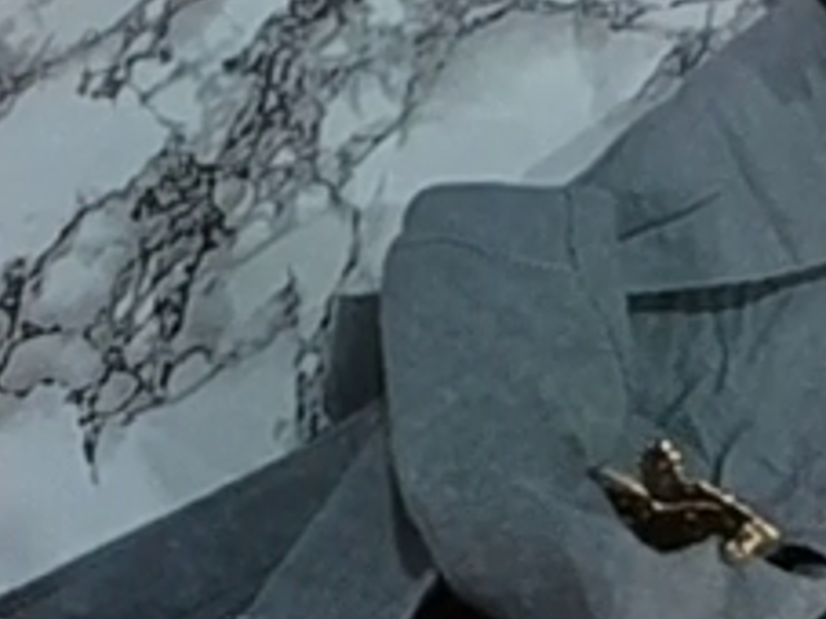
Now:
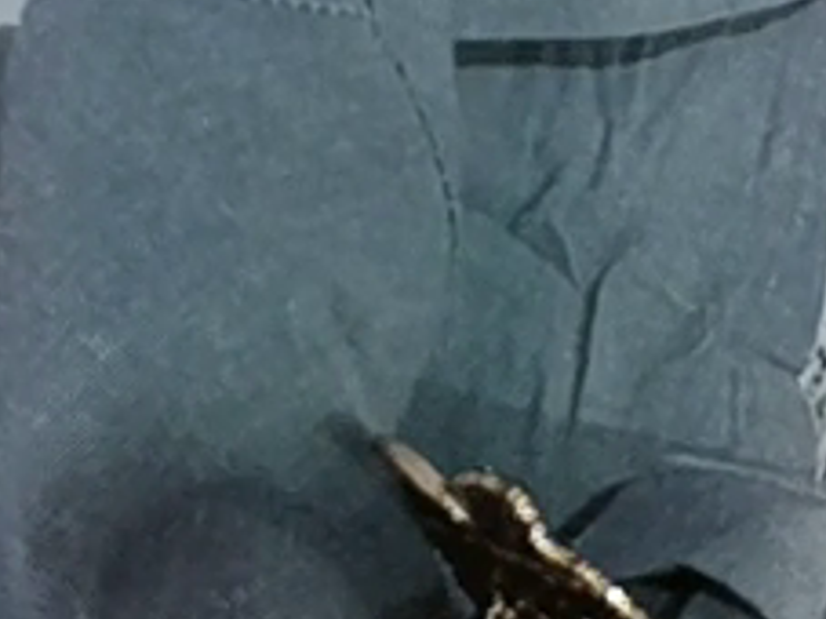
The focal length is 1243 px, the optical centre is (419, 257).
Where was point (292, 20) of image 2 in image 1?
[532, 279]
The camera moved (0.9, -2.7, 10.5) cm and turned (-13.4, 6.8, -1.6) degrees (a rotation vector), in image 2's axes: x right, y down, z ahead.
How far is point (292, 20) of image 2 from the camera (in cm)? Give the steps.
Same point in image 1: (532, 279)
Lens distortion: small
With the camera's turn undone = (532, 279) rotated by (13.4, -6.8, 1.6) degrees = (388, -15)
Disparity in x = 388 - 292 = 96 px
Pixels from centre = 388 - 419 = -31 px
Depth = (focal length · move right - pixels from centre · move ahead) / disparity = (1243 · 0.9 - (-31) · 10.5) / 96 = (1118.7 - (-325.5)) / 96 = 1444.2 / 96 = 15.0 cm
